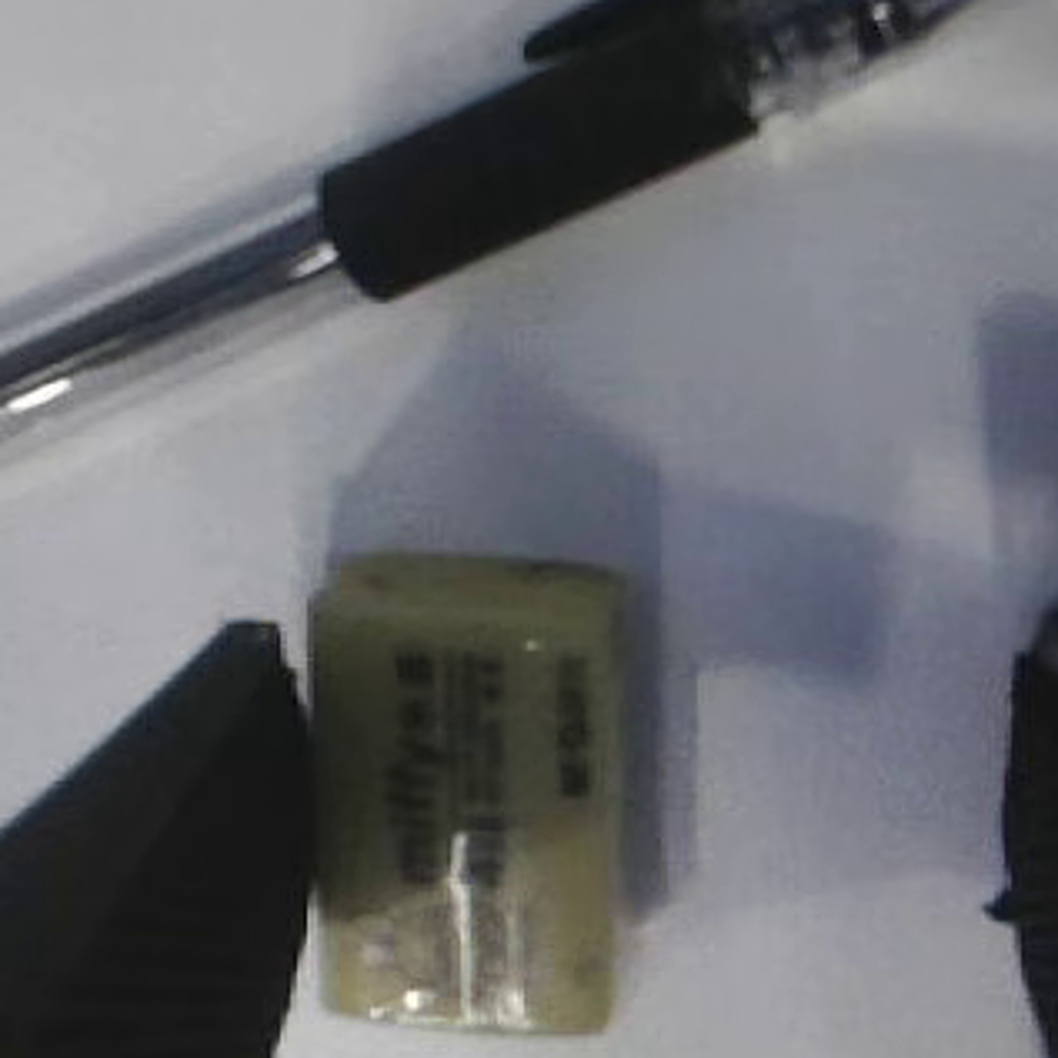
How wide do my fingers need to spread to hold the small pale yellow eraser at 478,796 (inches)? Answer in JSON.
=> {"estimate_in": 0.9}
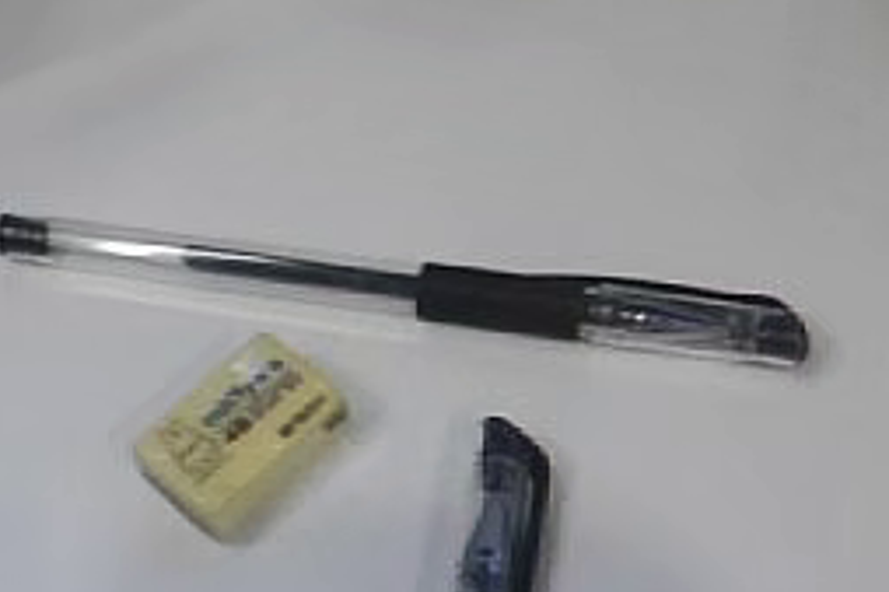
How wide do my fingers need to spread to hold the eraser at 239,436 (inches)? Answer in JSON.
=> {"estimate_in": 1.0}
